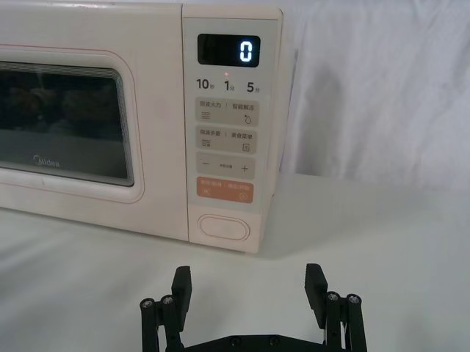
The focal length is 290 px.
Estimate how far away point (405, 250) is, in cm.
35.9
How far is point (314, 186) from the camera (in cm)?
50.3
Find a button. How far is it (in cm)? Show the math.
Location: (219, 226)
Opposite edges: (198, 223), (249, 231)
Size in the image = √((249 - 198)² + (231 - 223)²) = 52 px
Physical size ≈ 5.7 cm
Depth = focal length × physical size / size in the image = 290 × 5.7 / 52 = 31.8 cm
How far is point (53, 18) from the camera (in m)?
0.256
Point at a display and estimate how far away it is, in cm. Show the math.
Location: (217, 49)
Opposite edges: (198, 48), (259, 52)
Size in the image = √((259 - 198)² + (52 - 48)²) = 61 px
Physical size ≈ 5.2 cm
Depth = focal length × physical size / size in the image = 290 × 5.2 / 61 = 24.7 cm
